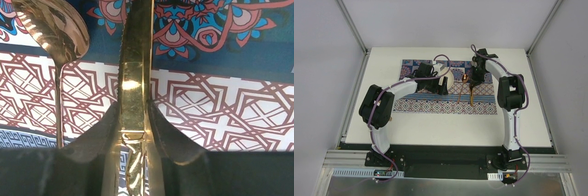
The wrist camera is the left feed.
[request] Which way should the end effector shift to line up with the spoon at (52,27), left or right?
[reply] My answer: left.
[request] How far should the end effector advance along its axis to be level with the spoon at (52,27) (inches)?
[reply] It's 0.2 inches.
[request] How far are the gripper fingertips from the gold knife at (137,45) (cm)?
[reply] Estimated at 4.7 centimeters.
